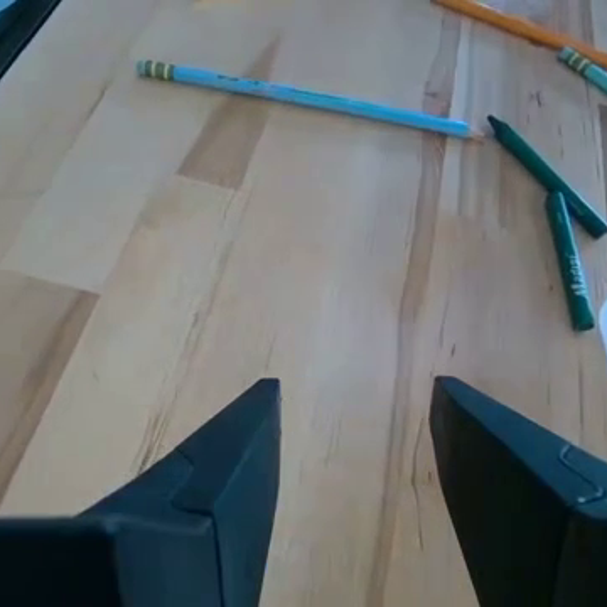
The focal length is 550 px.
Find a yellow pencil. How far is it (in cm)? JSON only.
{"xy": [518, 26], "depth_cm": 34.4}
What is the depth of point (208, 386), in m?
0.209
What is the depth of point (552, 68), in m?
0.331
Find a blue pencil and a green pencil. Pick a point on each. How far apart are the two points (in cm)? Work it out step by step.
Blue pencil: at (157, 69), depth ≈ 28.2 cm
Green pencil: at (592, 225), depth ≈ 26.8 cm
Difference across the image ≈ 23.3 cm
Depth difference = 28.2 − 26.8 = 1.4 cm
Distance = √(difference across the image² + depth difference²) = √(23.3² + 1.4²) = 23.3 cm
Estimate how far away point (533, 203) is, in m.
0.275
